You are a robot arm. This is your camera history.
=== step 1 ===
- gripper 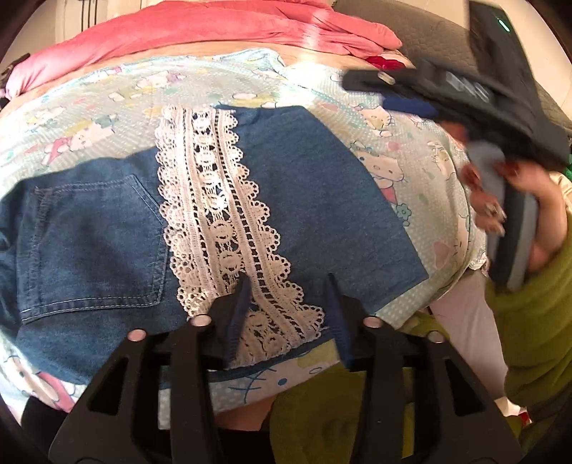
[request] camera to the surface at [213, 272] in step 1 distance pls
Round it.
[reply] 12 cm
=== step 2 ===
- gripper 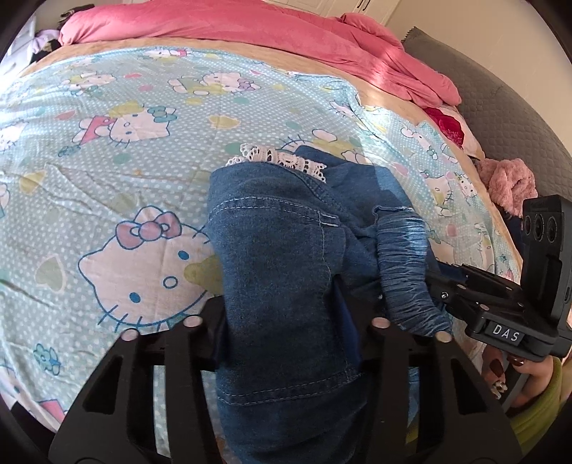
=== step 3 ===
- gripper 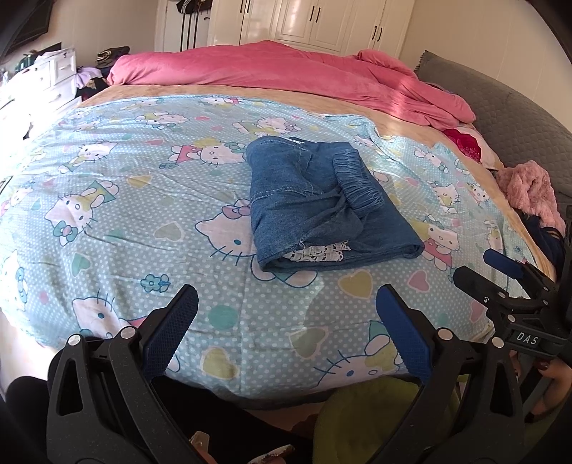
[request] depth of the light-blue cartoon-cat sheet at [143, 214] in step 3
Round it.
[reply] 20 cm
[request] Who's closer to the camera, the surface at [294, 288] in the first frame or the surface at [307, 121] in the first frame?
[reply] the surface at [294, 288] in the first frame
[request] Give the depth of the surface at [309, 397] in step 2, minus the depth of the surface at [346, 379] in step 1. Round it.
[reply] -9 cm
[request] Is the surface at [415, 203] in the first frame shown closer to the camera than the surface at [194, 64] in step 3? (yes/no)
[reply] yes
